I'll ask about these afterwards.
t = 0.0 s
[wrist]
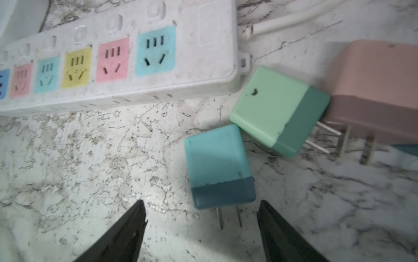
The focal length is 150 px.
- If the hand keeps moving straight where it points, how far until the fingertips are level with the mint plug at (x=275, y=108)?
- Roughly 0.024 m ahead of the tips.
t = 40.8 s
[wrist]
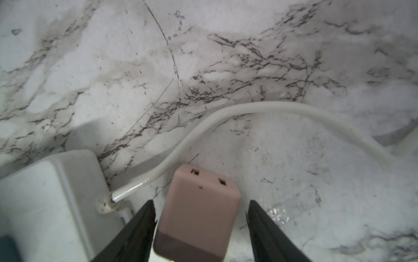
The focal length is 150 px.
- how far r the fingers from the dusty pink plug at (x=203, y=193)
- 0.021 m in a straight line.
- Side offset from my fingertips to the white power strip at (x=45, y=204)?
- About 0.090 m left.
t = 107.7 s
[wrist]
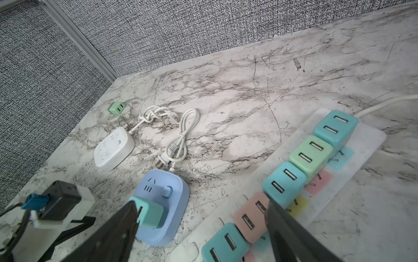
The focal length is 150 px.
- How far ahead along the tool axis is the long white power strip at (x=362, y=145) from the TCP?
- Estimated 0.093 m.
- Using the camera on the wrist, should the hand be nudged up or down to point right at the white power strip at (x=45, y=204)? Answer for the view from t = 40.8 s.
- Up, in the camera frame.
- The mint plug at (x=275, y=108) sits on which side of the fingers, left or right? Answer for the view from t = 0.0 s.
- Right, as far as I can tell.
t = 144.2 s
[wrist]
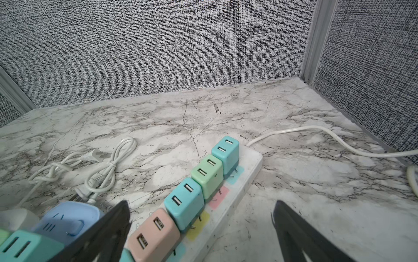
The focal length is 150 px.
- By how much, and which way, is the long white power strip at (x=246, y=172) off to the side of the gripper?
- Probably 0.066 m right.
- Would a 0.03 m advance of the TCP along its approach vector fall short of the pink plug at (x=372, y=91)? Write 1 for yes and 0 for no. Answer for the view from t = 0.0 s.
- 0
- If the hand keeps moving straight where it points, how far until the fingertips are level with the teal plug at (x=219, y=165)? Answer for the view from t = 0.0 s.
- Around 0.013 m forward.
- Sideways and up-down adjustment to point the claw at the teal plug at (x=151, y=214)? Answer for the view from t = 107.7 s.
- 0.070 m left and 0.094 m down should do it.
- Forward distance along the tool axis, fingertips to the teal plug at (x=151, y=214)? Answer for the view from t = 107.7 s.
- Around 0.062 m forward.
